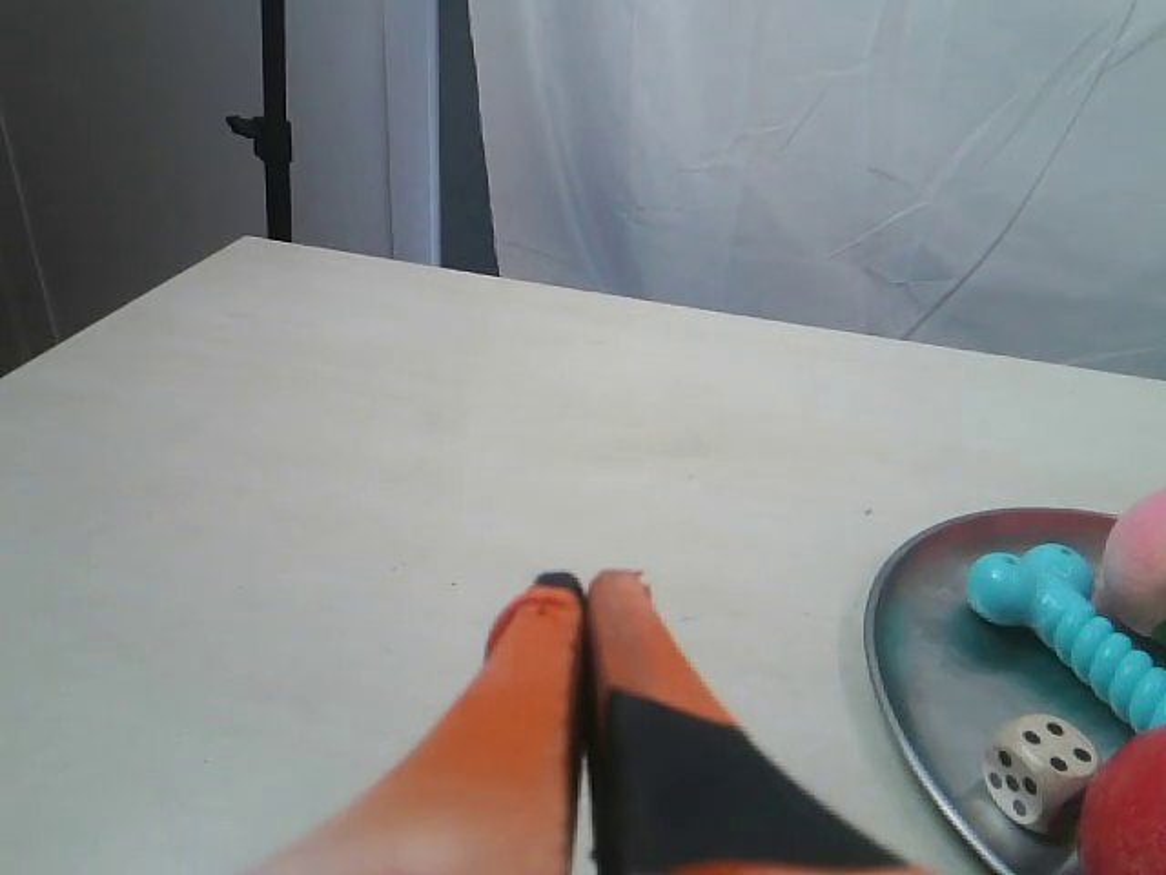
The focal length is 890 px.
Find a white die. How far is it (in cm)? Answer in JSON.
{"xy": [1039, 768], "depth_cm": 31.0}
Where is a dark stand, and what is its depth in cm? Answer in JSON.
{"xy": [276, 128], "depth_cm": 84.2}
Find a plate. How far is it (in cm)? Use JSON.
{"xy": [920, 638], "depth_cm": 39.3}
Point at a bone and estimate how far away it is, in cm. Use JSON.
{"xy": [1075, 622], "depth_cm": 37.3}
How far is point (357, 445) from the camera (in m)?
0.495
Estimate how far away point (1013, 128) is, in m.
0.741
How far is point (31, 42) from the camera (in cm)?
117.1
